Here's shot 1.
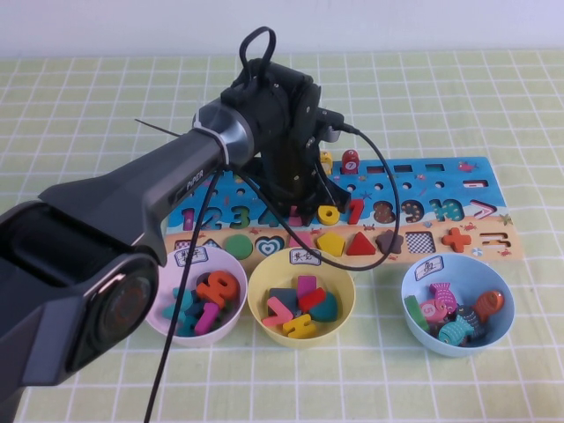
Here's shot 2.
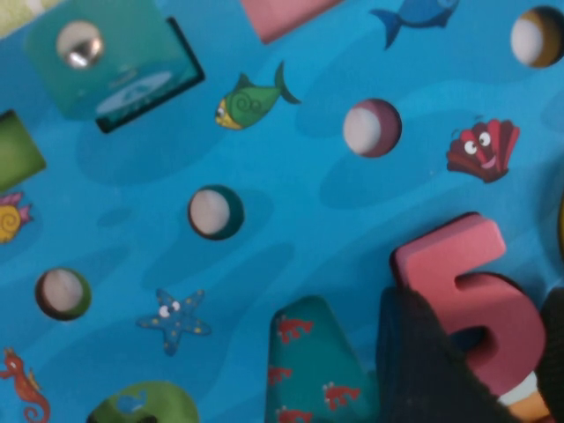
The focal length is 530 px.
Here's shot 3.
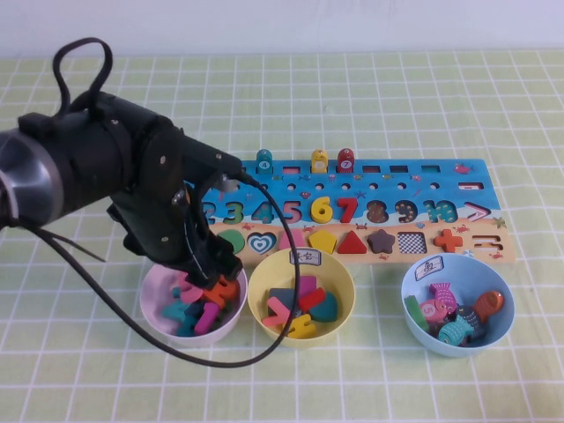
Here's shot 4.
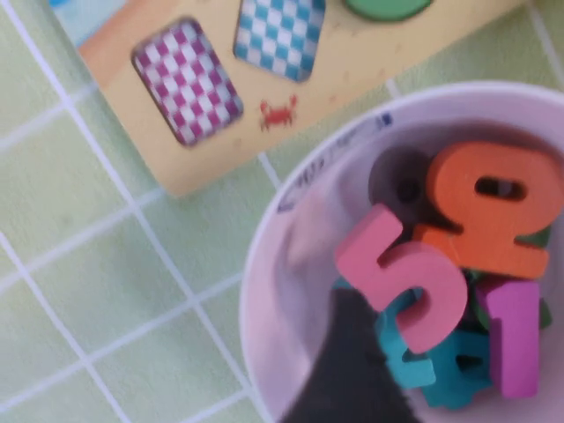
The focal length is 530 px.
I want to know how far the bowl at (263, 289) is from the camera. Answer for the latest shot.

167 mm

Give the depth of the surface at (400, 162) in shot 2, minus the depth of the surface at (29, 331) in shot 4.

-97 mm

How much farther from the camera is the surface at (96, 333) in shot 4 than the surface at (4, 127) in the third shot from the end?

101 mm

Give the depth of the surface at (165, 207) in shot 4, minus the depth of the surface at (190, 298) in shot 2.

78 mm

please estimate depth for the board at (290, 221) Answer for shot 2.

117 mm

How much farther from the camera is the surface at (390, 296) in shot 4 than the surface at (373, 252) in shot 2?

35 mm

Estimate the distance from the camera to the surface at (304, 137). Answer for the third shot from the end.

113 mm

